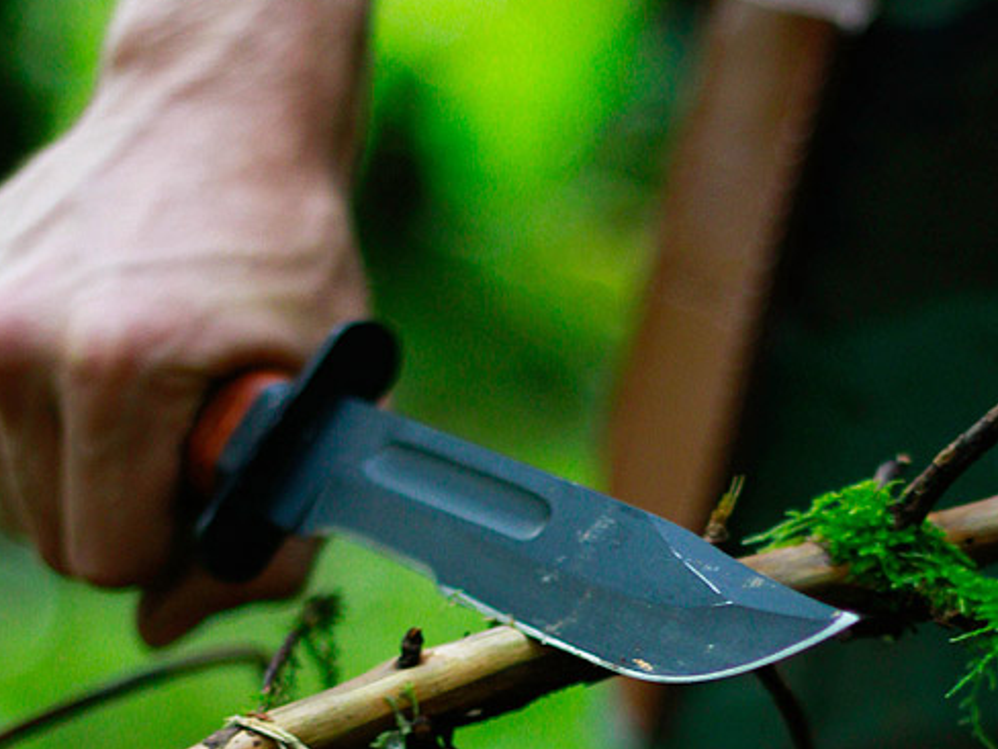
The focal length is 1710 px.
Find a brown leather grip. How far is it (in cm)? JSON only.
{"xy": [221, 424], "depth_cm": 46.2}
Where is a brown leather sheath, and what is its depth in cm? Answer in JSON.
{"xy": [716, 256], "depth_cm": 59.0}
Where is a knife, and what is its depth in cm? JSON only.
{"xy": [475, 524], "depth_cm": 37.3}
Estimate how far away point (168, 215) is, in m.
0.471
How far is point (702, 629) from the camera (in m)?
0.337
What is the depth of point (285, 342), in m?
0.467
